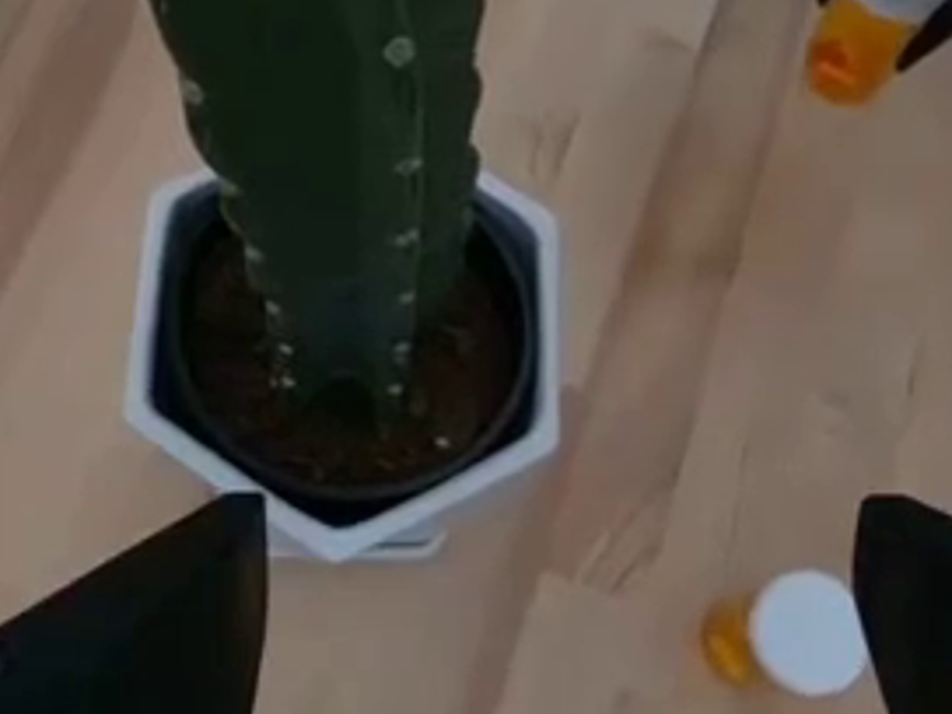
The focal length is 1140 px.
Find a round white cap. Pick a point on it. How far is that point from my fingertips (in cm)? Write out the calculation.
Where the fingertips would meet: pixel (581, 554), depth ≈ 11.0 cm
Round white cap: pixel (806, 638), depth ≈ 41.8 cm
Ahead = object depth - fingertip depth = 41.8 - 11.0 = 30.8 cm
Right of the fingertips ≈ 11.2 cm
Down from the fingertips ≈ 8.5 cm
Distance = sqrt(ahead^2 + right^2 + down^2) = sqrt(30.8^2 + 11.2^2 + 8.5^2) = 33.9 cm
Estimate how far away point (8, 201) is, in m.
0.48
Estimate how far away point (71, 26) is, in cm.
51.2
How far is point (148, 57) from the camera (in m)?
0.51
